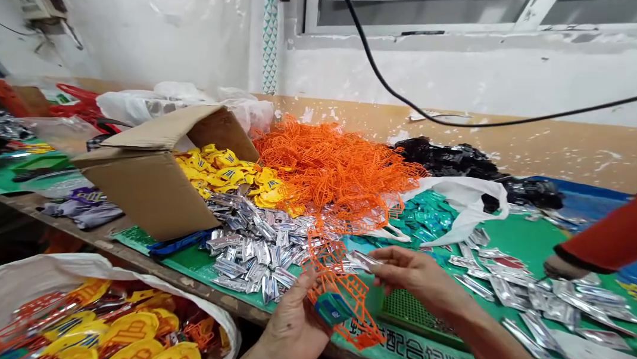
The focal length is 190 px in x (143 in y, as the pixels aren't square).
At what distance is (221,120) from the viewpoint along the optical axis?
527mm

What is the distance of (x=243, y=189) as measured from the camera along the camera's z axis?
1.711ft

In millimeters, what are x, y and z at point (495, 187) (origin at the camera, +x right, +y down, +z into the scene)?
(440, 26, 484)

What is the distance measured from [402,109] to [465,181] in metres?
0.478

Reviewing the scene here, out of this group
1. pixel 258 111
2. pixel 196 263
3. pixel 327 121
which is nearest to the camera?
pixel 196 263

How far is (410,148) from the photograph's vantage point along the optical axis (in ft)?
2.474

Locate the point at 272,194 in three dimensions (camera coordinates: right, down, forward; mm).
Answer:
(-128, 57, 520)

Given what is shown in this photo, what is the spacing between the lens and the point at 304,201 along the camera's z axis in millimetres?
519

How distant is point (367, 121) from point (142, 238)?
0.937 m

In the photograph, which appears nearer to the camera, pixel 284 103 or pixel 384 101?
pixel 384 101

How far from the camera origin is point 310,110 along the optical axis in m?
0.930

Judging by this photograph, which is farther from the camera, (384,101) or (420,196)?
(384,101)

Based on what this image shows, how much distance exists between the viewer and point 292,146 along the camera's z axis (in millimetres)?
627

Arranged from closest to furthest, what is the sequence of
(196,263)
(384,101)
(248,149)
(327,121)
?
(196,263) < (248,149) < (384,101) < (327,121)

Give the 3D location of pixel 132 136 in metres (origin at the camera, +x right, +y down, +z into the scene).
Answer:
(-0.301, -0.091, 0.297)

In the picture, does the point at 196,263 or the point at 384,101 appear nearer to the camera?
the point at 196,263

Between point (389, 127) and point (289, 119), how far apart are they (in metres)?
0.446

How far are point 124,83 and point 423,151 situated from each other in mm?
1833

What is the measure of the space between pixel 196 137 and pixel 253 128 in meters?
0.208

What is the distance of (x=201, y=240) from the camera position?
0.383 m

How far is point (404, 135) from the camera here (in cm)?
86.3

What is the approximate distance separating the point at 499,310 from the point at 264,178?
618 mm

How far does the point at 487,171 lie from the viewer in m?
0.677
